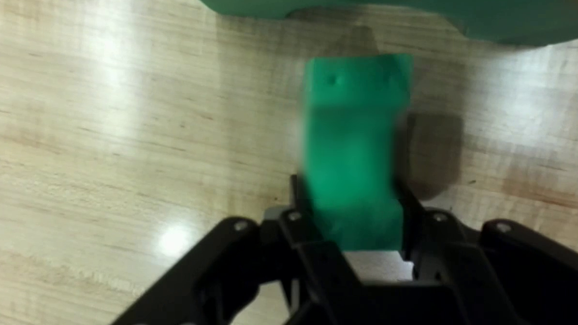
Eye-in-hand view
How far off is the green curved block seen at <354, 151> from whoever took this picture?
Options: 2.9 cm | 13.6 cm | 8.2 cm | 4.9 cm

13.6 cm

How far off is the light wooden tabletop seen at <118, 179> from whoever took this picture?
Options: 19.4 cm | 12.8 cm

19.4 cm

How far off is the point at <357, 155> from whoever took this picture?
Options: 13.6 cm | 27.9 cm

13.6 cm

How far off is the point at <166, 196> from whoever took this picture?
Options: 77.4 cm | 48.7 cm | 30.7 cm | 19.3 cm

19.3 cm

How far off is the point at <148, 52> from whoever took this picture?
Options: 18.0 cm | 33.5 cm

18.0 cm

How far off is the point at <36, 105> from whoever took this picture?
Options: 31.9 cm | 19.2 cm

19.2 cm

